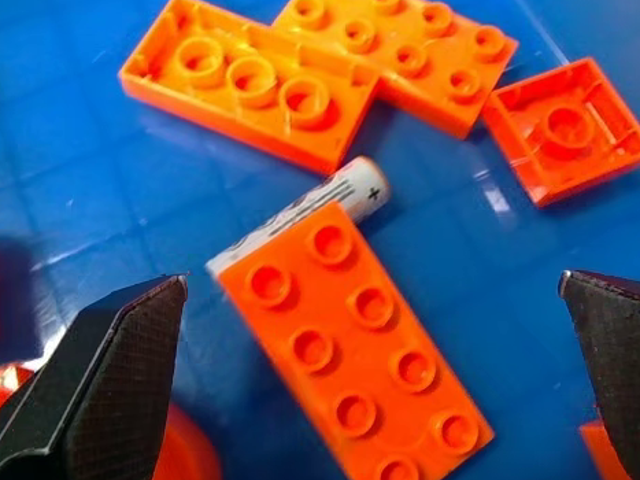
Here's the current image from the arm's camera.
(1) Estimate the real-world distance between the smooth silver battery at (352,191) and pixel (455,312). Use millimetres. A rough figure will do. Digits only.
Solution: 39
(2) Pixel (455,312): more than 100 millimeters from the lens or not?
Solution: Yes
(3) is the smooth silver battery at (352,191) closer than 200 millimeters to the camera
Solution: Yes
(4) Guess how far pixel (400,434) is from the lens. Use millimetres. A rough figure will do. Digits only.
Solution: 113
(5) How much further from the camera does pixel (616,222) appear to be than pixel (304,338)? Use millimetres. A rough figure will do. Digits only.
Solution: 32
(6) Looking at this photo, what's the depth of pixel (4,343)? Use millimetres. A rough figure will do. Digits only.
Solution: 120
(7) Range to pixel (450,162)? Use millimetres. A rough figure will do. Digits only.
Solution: 149
